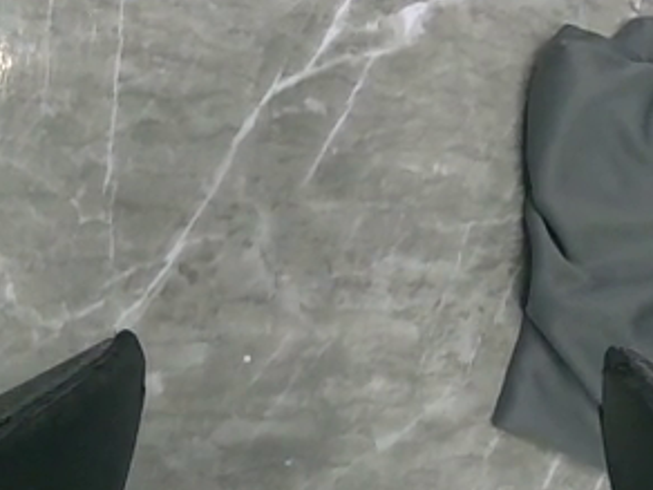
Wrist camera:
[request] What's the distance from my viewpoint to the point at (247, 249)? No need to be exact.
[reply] 33 centimeters.
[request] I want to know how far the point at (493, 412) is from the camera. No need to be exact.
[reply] 38 centimeters.
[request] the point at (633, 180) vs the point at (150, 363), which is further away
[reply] The point at (633, 180).
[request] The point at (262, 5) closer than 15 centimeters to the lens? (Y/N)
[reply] N.
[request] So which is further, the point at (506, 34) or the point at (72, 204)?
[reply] The point at (506, 34).
